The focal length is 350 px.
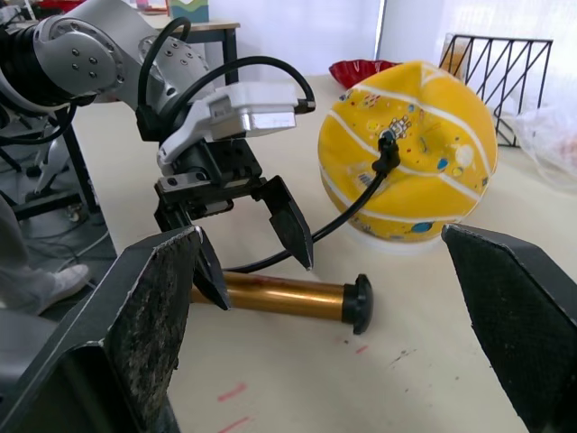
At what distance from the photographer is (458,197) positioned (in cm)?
30.1

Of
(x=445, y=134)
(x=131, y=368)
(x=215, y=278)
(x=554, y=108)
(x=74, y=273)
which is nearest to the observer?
(x=131, y=368)

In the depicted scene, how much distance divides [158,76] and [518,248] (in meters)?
0.25

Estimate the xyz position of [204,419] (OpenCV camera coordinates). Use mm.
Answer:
(-54, 131, 221)

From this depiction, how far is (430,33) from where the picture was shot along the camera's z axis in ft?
2.95

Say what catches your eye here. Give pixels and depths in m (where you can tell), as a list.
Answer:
- ball (416,149): 0.326 m
- needle (388,152)

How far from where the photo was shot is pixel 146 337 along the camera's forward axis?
0.219ft

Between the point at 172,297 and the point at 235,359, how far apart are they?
7.72 inches

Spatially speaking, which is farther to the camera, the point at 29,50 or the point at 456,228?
the point at 29,50

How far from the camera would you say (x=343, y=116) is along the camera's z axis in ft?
1.19

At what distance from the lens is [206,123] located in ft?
0.71

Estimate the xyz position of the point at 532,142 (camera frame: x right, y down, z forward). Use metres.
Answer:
(0.363, -0.106, 0.522)

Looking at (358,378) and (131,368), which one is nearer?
(131,368)

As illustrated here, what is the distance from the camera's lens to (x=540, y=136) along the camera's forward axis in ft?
1.72

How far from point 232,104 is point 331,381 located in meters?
0.19

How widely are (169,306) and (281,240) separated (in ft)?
0.68

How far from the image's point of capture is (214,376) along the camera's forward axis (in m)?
0.24

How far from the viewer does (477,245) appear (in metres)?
0.09
